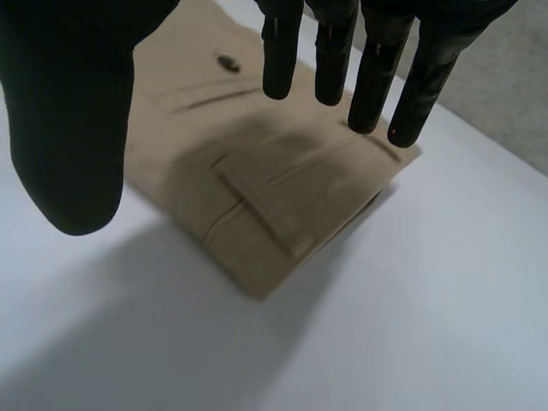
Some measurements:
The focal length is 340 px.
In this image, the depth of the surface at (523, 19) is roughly 52.7 centimeters.
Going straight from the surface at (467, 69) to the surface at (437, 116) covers 11.3 centimeters.
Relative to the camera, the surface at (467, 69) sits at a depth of 58.9 centimeters.
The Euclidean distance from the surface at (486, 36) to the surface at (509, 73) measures 7.2 centimeters.
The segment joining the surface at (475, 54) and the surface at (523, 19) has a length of 7.4 centimeters.
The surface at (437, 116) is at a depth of 56.7 centimeters.
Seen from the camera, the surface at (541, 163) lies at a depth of 58.3 centimeters.
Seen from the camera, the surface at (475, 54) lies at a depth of 57.5 centimeters.
